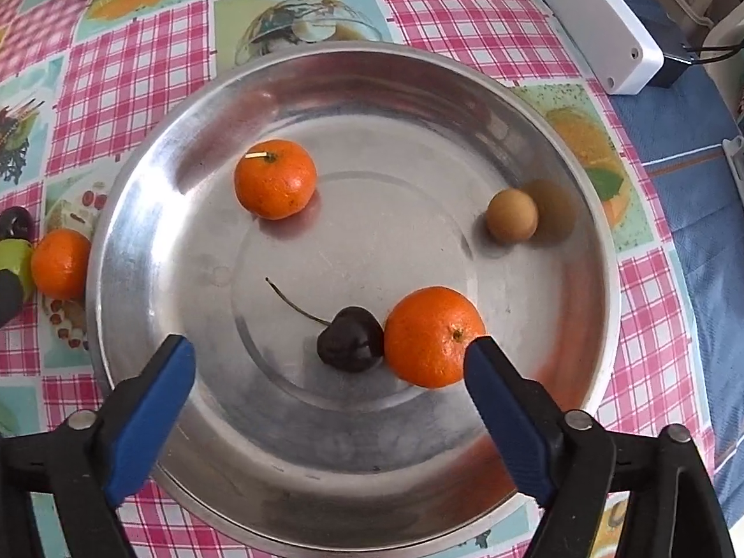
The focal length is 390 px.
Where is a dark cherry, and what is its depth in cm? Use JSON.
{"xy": [349, 344], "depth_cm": 15.1}
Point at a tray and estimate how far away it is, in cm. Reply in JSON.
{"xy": [310, 462], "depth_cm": 15.2}
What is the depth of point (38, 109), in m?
0.230
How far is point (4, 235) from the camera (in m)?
0.177
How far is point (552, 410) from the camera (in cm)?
6.9
